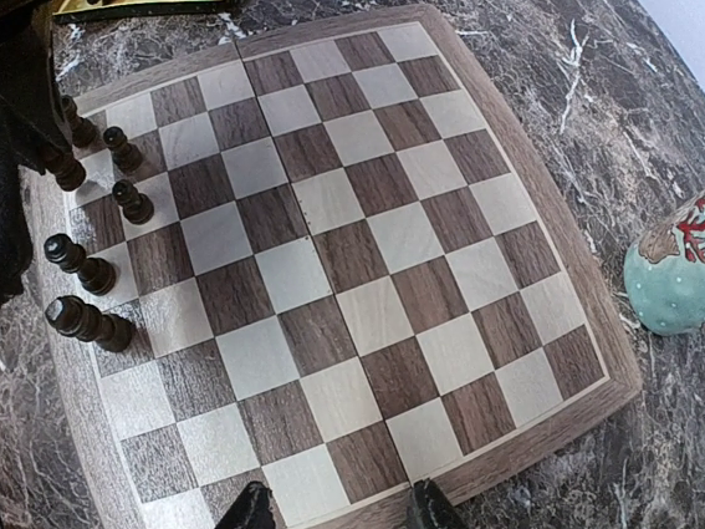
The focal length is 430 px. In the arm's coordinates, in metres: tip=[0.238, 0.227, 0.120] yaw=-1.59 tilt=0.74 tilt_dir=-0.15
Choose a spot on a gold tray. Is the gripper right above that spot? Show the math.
Gold tray: pixel (178, 4)
Where the gripper would land: (318, 460)
Gap right in the image ≈ -0.111 m
Gap up in the image ≈ 0.303 m
Image right, in the arm's axes = (cos(yaw), sin(yaw)) = (cos(-1.59), sin(-1.59)) = (-0.019, -1.000)
Image up, in the arm's axes = (-sin(yaw), cos(yaw)) = (1.000, -0.019)
Move = gap right · image right + gap up · image up = -0.111 · (-0.019, -1.000) + 0.303 · (1.000, -0.019) = (0.305, 0.105) m
Goal = tip + move = (0.238, 0.227) + (0.305, 0.105) = (0.543, 0.332) m
Length of the move = √(0.305² + 0.105²) = 0.323 m
Lined up (within 0.02 m)? 0.323 ≥ 0.02, so no
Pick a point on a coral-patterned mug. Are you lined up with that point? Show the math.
Coral-patterned mug: pixel (686, 270)
Where the gripper would land: (318, 460)
Gap right in the image ≈ 0.199 m
Gap up in the image ≈ 0.081 m
Image right, in the arm's axes = (cos(yaw), sin(yaw)) = (cos(-1.59), sin(-1.59)) = (-0.019, -1.000)
Image up, in the arm's axes = (-sin(yaw), cos(yaw)) = (1.000, -0.019)
Move = gap right · image right + gap up · image up = 0.199 · (-0.019, -1.000) + 0.081 · (1.000, -0.019) = (0.077, -0.201) m
Goal = tip + move = (0.238, 0.227) + (0.077, -0.201) = (0.315, 0.026) m
Length of the move = √(0.077² + (-0.201)²) = 0.215 m
Lined up (within 0.02 m)? 0.215 ≥ 0.02, so no
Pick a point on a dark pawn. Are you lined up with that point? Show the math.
Dark pawn: pixel (95, 271)
Where the gripper would land: (318, 460)
Gap right in the image ≈ -0.104 m
Gap up in the image ≈ 0.079 m
Image right, in the arm's axes = (cos(yaw), sin(yaw)) = (cos(-1.59), sin(-1.59)) = (-0.019, -1.000)
Image up, in the arm's axes = (-sin(yaw), cos(yaw)) = (1.000, -0.019)
Move = gap right · image right + gap up · image up = -0.104 · (-0.019, -1.000) + 0.079 · (1.000, -0.019) = (0.081, 0.102) m
Goal = tip + move = (0.238, 0.227) + (0.081, 0.102) = (0.319, 0.329) m
Length of the move = √(0.081² + 0.102²) = 0.130 m
Lined up (within 0.02 m)? 0.130 ≥ 0.02, so no
